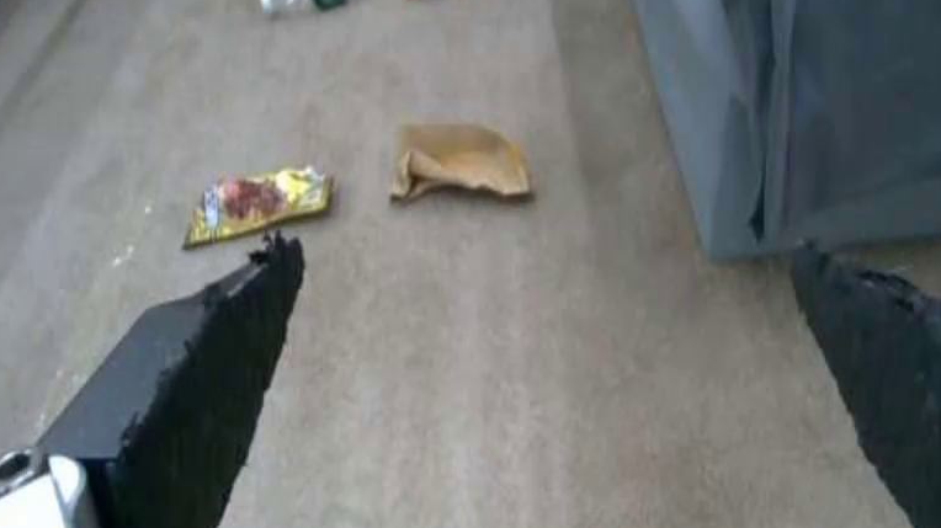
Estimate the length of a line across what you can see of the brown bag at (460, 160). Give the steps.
True span ≈ 15.9 cm
Endpoints: (397, 162), (525, 159)
Apparent span = sqrt((525 - 397)^2 + (162 - 159)^2) = 128 px
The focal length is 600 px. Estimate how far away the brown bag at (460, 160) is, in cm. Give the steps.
Depth = focal length * true span / apparent span = 600 * 15.9 / 128 = 74.5 cm
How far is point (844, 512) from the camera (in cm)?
49.5
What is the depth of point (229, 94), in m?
0.970
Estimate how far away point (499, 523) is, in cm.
52.9
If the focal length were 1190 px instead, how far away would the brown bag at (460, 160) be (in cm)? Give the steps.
Depth = focal length * true span / apparent span = 1190 * 15.9 / 128 = 147.8 cm
